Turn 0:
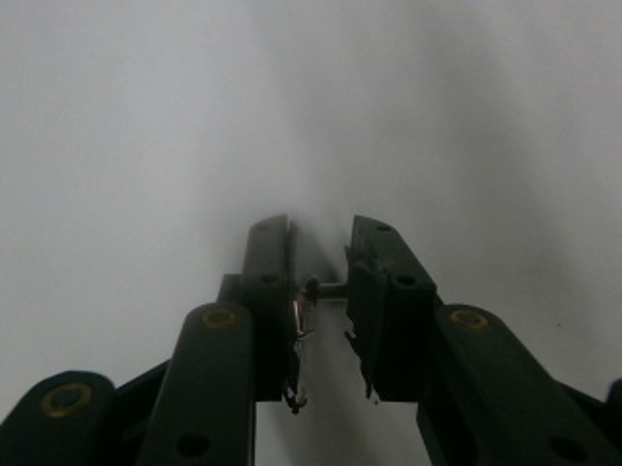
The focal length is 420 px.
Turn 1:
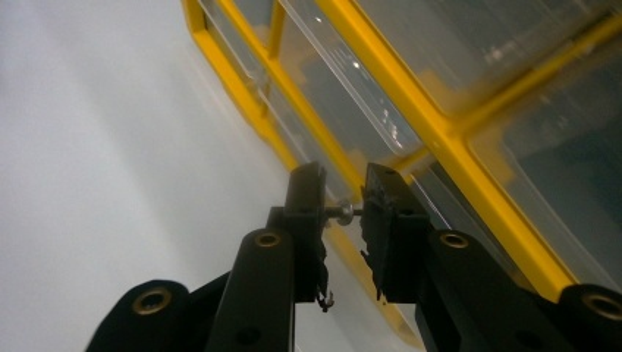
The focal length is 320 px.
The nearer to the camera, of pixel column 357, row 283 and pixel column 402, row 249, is pixel column 402, row 249.
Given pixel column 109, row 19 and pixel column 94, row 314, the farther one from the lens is pixel column 109, row 19.
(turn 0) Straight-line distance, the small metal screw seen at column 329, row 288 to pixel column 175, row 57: 3.0 inches.
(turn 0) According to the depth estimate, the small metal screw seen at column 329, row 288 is 3.6 inches from the camera.
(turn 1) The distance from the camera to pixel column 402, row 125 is 5.8 inches.
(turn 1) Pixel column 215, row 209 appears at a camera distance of 12.5 inches.
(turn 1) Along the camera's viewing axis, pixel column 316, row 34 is 6.4 inches out.
